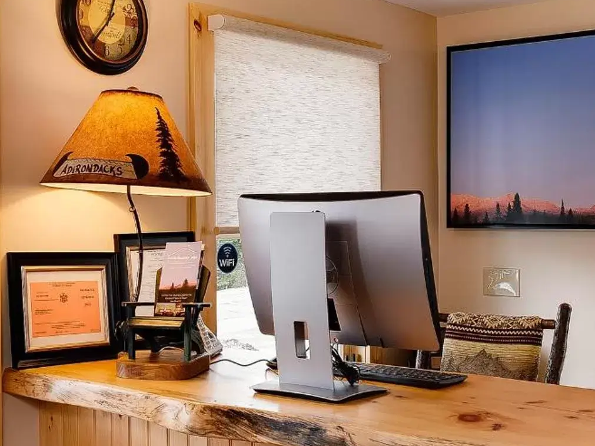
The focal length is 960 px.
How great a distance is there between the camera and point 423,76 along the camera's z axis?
4.50m

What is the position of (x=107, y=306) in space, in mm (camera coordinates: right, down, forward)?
(-559, 242, 2865)

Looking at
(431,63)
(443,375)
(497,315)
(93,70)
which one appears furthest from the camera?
(431,63)

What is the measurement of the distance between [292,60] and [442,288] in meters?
1.48

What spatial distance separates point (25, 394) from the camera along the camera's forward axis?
2606 millimetres

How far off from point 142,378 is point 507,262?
7.63 ft

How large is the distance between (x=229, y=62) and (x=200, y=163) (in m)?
0.41

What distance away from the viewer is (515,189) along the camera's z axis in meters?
4.32

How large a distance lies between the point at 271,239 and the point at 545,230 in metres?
2.28

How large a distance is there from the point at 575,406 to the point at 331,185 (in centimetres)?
191

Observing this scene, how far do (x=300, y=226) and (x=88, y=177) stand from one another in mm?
617

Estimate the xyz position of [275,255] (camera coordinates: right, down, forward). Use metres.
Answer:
(-0.05, 0.08, 2.29)

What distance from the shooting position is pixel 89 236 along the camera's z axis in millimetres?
2895

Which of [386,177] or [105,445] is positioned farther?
[386,177]

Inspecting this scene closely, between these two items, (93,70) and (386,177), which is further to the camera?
(386,177)

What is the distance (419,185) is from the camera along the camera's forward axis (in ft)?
14.6

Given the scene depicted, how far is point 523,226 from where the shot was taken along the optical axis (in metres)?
4.31

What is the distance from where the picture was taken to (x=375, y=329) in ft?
7.65

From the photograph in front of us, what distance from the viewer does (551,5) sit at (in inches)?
166

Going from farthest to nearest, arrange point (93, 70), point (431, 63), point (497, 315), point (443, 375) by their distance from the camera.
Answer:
point (431, 63)
point (497, 315)
point (93, 70)
point (443, 375)

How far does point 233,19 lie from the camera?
10.9ft

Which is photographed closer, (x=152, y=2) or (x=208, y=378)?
(x=208, y=378)

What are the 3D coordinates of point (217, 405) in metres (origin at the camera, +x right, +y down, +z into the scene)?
(-0.18, 0.40, 2.18)
